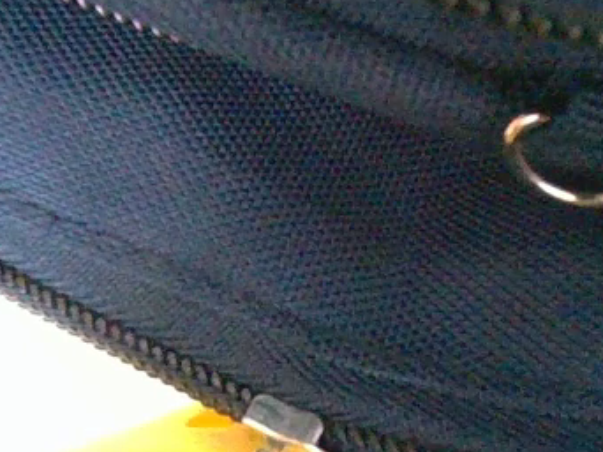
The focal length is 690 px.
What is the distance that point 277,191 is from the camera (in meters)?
0.06

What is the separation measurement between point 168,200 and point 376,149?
0.02m

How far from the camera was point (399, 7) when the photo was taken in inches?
1.85

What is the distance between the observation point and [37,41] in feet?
0.21

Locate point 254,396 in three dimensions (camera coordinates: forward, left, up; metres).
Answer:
(0.064, 0.004, -0.015)

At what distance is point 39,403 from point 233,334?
0.222 ft

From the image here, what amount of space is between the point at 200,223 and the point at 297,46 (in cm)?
1.9

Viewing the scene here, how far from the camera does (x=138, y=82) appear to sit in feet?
0.21

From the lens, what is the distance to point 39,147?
0.213ft

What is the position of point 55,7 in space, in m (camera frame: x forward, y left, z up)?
(0.063, 0.022, 0.020)

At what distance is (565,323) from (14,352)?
3.58 inches

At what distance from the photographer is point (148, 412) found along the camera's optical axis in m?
0.11

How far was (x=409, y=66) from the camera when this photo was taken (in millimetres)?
50

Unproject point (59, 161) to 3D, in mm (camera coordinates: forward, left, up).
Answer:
(65, 22, 6)

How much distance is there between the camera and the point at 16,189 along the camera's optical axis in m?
0.07

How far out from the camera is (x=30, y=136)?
0.07 metres

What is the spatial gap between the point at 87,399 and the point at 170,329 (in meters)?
0.06
